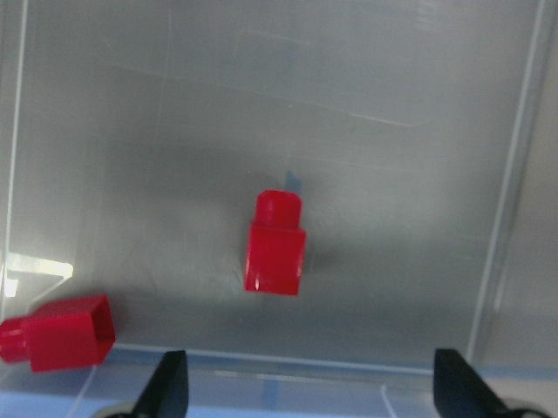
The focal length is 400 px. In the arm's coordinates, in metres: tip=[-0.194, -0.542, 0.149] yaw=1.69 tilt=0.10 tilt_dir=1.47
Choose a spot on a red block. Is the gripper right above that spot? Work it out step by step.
Red block: at (275, 239)
Where the gripper would land: (281, 271)
Offset right in the picture ≈ -0.008 m
Offset up in the picture ≈ 0.032 m
Picture right, in the arm's axes = (cos(yaw), sin(yaw)) = (cos(1.69), sin(1.69)) = (-0.119, 0.993)
Picture up, in the arm's axes = (-sin(yaw), cos(yaw)) = (-0.993, -0.119)
Move = offset right × picture right + offset up × picture up = -0.008 × (-0.119, 0.993) + 0.032 × (-0.993, -0.119) = (-0.031, -0.012) m
Target = tip + move = (-0.194, -0.542) + (-0.031, -0.012) = (-0.225, -0.554) m
Length of the move = √((-0.031)² + (-0.012)²) = 0.033 m
Lined up (within 0.02 m)? 0.033 ≥ 0.02, so no
